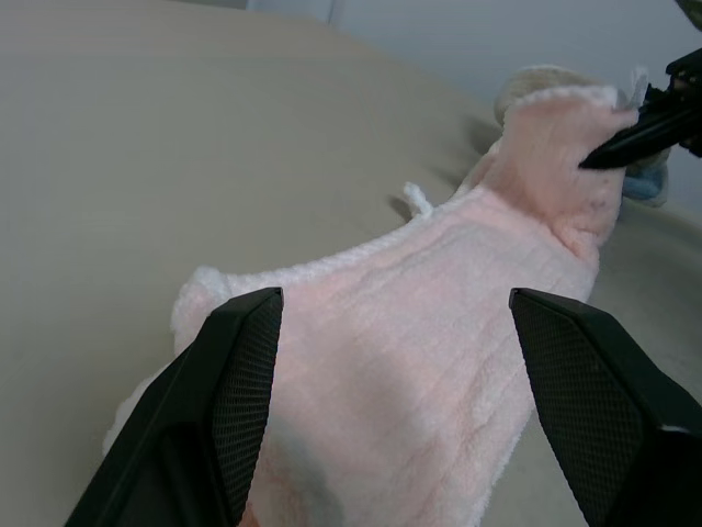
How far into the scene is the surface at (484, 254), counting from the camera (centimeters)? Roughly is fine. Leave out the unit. 25
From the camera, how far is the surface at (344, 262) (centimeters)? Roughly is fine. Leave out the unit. 20
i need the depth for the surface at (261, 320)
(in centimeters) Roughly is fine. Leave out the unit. 9
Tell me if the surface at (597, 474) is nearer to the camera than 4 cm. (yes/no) No
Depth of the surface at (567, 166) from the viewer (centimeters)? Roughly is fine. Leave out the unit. 28
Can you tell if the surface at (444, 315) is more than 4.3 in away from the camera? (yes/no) Yes
